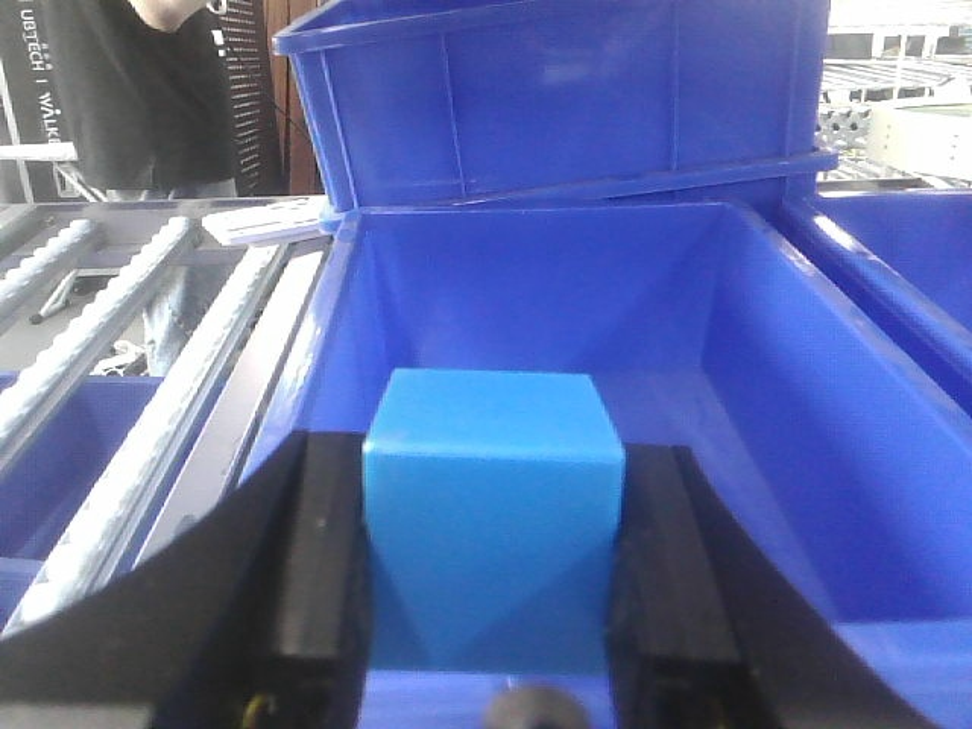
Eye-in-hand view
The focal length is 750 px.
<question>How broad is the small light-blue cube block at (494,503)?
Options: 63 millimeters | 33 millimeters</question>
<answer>33 millimeters</answer>
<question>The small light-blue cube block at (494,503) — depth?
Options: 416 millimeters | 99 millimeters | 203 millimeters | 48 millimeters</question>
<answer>99 millimeters</answer>
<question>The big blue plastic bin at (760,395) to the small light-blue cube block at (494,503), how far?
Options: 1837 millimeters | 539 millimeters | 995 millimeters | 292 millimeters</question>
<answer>539 millimeters</answer>
